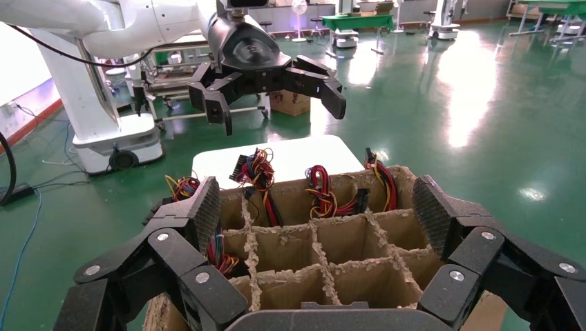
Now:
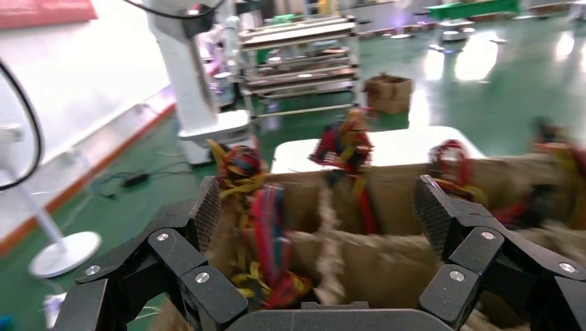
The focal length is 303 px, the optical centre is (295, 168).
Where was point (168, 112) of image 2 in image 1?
[47, 114]
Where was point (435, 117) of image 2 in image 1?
[332, 119]
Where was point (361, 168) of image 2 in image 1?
[267, 185]
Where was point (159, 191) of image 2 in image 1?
[52, 205]
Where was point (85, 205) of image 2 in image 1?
out of view
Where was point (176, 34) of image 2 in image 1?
[62, 34]
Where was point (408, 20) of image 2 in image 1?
[306, 24]
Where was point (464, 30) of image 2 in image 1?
[353, 39]
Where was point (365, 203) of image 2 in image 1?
[269, 206]
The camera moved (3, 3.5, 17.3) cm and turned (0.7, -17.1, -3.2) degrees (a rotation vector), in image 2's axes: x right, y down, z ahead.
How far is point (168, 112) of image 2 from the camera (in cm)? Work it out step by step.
Match in image 1: (47, 114)
Lens distortion: small
Without the rotation = (47, 114) rotated by (-0.7, 17.1, 3.2) degrees = (174, 117)
Disparity in x = 174 - 168 = 6 px, too small to triangulate
Depth ≈ 454.8 cm
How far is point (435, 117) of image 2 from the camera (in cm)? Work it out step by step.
Match in image 1: (332, 119)
Lens distortion: small
Without the rotation = (332, 119) rotated by (-0.7, 17.1, 3.2) degrees = (433, 124)
Disparity in y = 124 - 117 = 7 px, too small to triangulate
Depth ≈ 293.9 cm
